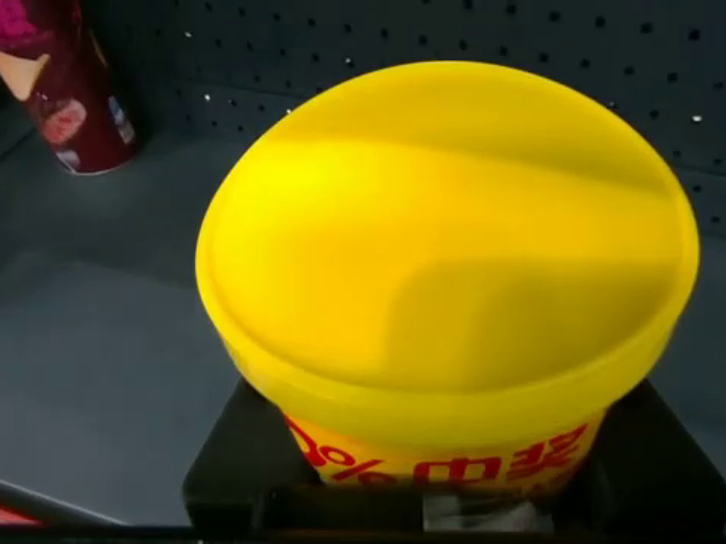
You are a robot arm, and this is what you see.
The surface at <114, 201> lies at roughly 0.387m from the camera.
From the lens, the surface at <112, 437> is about 0.271m away.
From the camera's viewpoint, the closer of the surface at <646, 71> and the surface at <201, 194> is the surface at <646, 71>.
